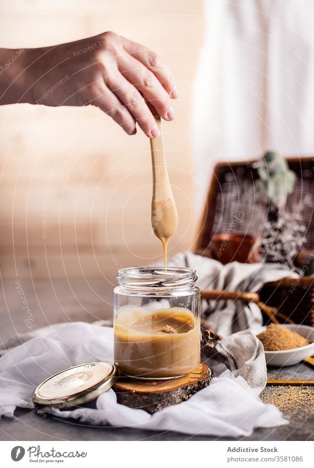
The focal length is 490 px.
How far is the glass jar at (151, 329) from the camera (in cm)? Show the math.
Opposite edges: (157, 267), (157, 379)
True span ≈ 11.8 cm
Apparent span = 379 - 267 = 112 px
Depth = focal length × true span / apparent span = 490 × 11.8 / 112 = 51.6 cm
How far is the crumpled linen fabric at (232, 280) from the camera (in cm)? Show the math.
Opposite edges: (170, 257), (294, 276)
True span ≈ 20.4 cm
Apparent span = √((294 - 170)² + (276 - 257)²) = 125 px
Depth = focal length × true span / apparent span = 490 × 20.4 / 125 = 80.0 cm
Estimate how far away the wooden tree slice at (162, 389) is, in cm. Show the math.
Opposite edges: (116, 398), (210, 381)
True span ≈ 9.2 cm
Apparent span = √((210 - 116)² + (398 - 381)²) = 96 px
Depth = focal length × true span / apparent span = 490 × 9.2 / 96 = 47.0 cm
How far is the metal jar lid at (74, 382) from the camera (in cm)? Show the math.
Opposite edges: (32, 401), (117, 369)
True span ≈ 8.7 cm
Apparent span = √((117 - 32)² + (401 - 369)²) = 91 px
Depth = focal length × true span / apparent span = 490 × 8.7 / 91 = 46.8 cm
